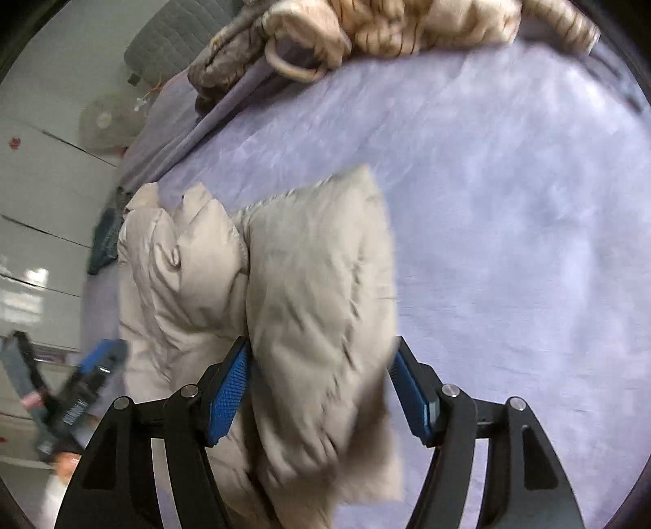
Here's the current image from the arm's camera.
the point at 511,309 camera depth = 0.133 m
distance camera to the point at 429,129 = 0.191 m
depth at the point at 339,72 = 0.293 m
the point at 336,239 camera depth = 0.109 m
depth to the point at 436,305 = 0.162 m
